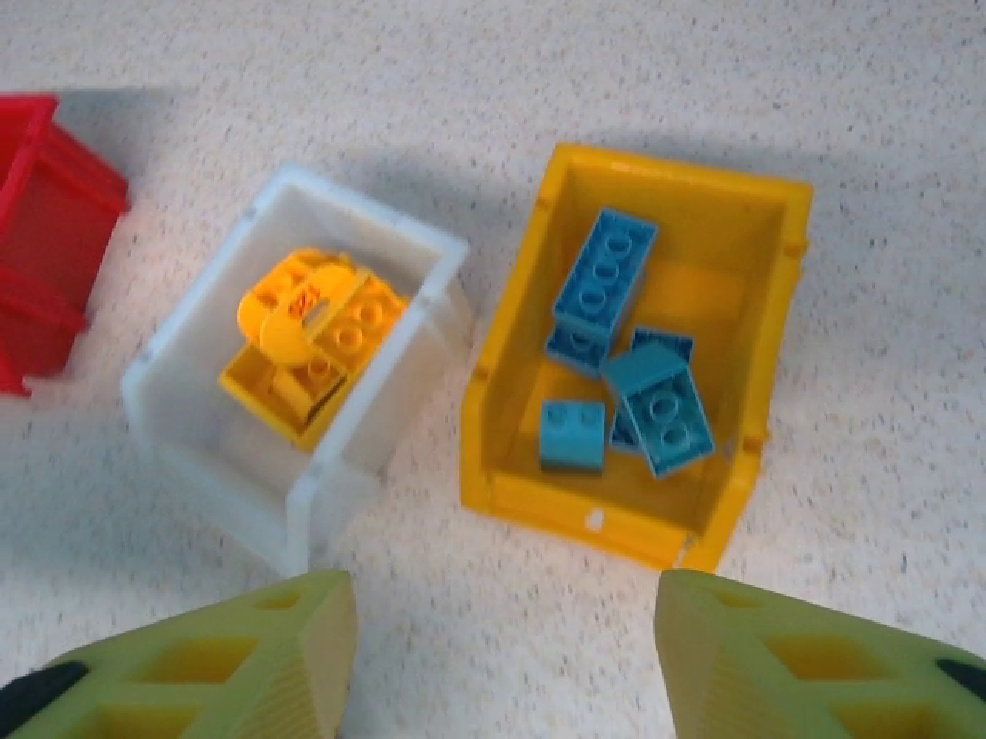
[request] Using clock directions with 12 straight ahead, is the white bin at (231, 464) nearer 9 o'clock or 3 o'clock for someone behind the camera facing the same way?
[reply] 9 o'clock
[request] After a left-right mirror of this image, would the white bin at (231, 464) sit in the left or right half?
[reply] right
